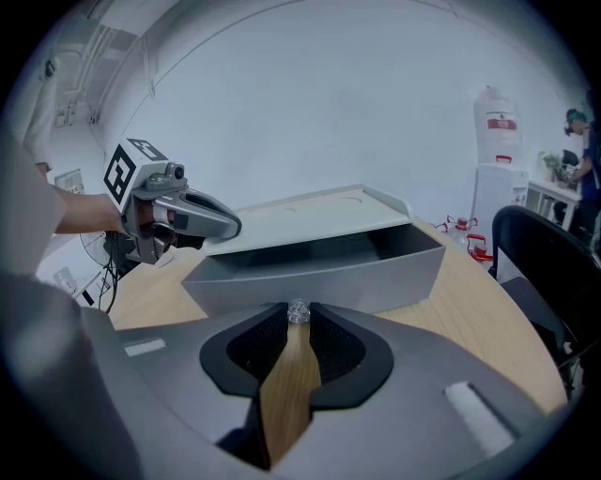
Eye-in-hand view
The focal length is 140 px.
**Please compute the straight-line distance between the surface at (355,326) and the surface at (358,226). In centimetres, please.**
It's about 8.9 centimetres.

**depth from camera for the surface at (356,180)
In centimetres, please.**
Its depth is about 73.0 centimetres.

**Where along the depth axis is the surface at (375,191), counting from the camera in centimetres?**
I'd estimate 19.1 centimetres.

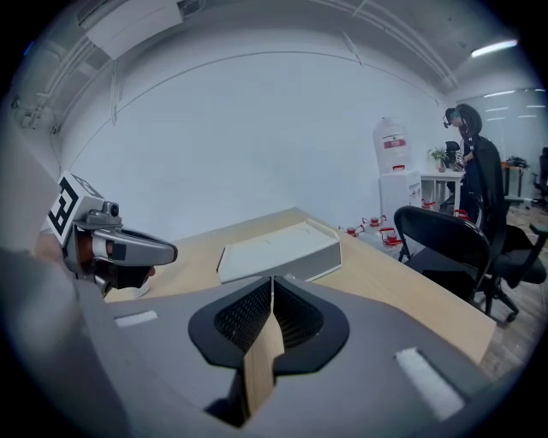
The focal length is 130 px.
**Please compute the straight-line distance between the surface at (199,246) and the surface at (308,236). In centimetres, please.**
It's about 57.8 centimetres.

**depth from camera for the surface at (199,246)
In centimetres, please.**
Its depth is about 60.9 centimetres.

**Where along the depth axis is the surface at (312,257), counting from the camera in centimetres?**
I'd estimate 23.3 centimetres.

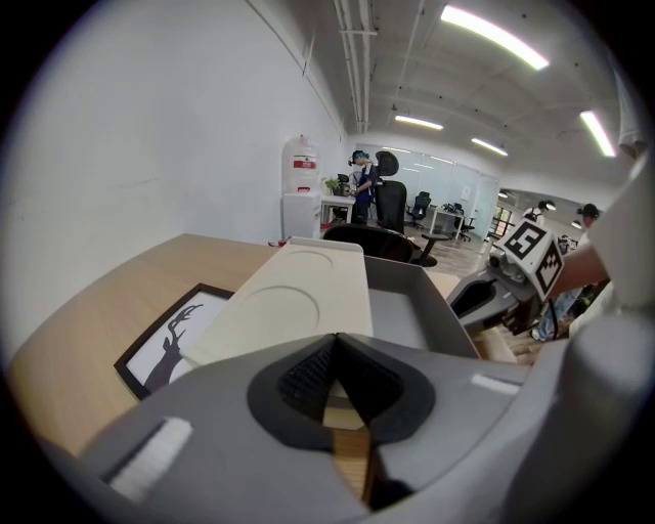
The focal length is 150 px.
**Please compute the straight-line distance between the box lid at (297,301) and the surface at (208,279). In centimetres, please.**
It's about 24.8 centimetres.

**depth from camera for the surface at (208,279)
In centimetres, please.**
Its depth is about 27.1 centimetres.

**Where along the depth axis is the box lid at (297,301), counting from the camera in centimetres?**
I'd estimate 15.2 centimetres.

